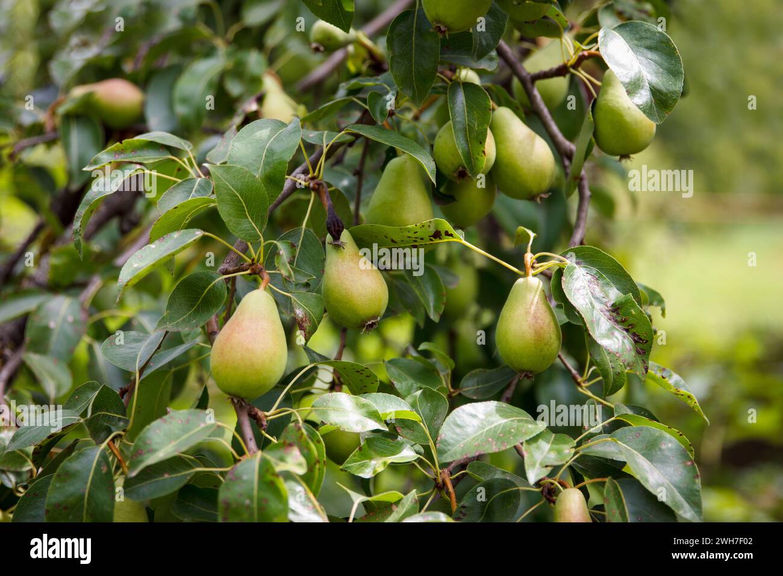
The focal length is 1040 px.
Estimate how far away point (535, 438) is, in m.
0.786
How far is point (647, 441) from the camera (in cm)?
77.7
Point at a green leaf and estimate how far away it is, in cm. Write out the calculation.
Pixel: (610, 317)
Edge pixels: (568, 264), (647, 365)
Apparent span = sqrt((647 - 568)^2 + (365 - 264)^2) = 128 px
Physical span: about 9.9 cm
Distance = focal length * physical span / apparent span = 1040 * 9.9 / 128 = 80.4 cm
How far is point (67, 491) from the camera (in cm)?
74.9
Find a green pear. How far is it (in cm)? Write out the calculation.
Pixel: (250, 348)
Edge pixels: (239, 396), (265, 289)
Apparent span = sqrt((265 - 239)^2 + (396 - 289)^2) = 110 px
Physical span: about 8.0 cm
Distance = focal length * physical span / apparent span = 1040 * 8.0 / 110 = 75.6 cm
